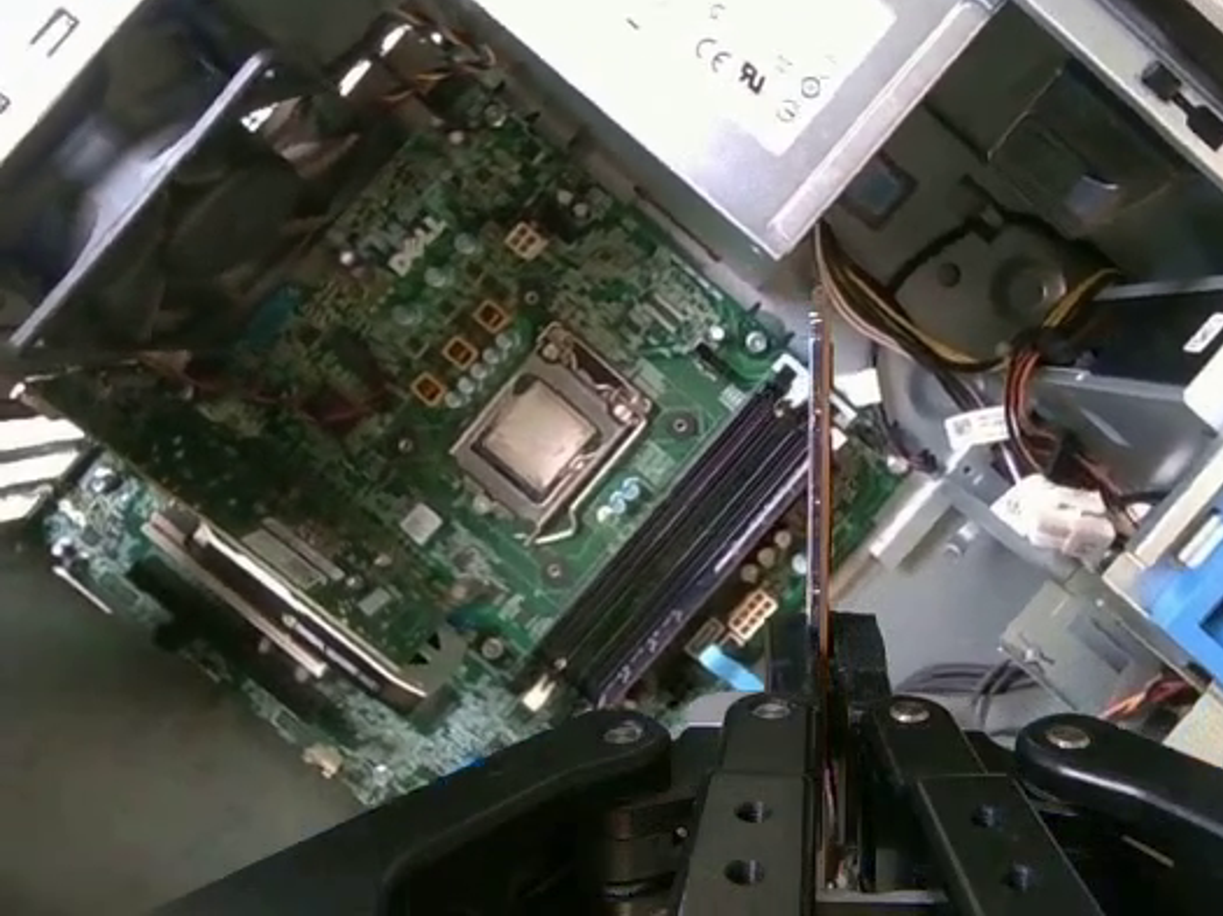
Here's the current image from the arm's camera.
To grasp the processor socket, the gripper must open about 0.067 meters.
The Euclidean distance from the motherboard near x=483, y=474 to the white sticker near x=974, y=427 measures 0.184 meters.
From the viewpoint of this photo, the processor socket is 0.350 meters away.
The motherboard appears at a camera distance of 0.349 meters.
Seen from the camera, the white sticker near x=974, y=427 lies at a depth of 0.334 meters.
